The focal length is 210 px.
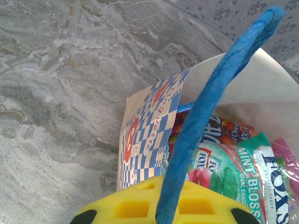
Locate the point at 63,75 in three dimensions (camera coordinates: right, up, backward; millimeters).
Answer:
(-150, 64, -375)

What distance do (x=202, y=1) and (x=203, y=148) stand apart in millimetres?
441

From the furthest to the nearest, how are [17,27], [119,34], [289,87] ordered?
1. [119,34]
2. [17,27]
3. [289,87]

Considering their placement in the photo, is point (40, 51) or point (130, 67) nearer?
point (40, 51)

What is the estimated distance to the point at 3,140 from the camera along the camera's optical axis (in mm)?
317

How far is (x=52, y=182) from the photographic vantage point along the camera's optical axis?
0.330 meters

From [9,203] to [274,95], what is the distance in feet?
1.229

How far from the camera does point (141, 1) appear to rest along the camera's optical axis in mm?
492

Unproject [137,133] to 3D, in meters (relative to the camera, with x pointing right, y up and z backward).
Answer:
(-0.011, -0.020, -0.207)

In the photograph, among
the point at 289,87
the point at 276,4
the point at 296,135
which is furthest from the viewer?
the point at 276,4

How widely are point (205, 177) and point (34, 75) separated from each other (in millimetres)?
311

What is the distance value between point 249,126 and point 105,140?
0.248m

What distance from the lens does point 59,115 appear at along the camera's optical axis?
0.357 metres

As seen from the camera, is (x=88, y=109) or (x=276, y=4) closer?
(x=88, y=109)

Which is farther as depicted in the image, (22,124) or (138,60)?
(138,60)

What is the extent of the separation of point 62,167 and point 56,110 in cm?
9.3

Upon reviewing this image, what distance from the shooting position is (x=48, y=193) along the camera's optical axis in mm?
324

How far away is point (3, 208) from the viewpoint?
0.979 ft

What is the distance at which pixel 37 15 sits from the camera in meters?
0.381

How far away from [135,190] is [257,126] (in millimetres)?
334

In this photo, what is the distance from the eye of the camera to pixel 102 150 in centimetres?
37.2

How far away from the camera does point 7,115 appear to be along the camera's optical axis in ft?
1.071

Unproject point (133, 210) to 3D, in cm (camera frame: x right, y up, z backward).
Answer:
(-0.5, -3.4, -7.3)
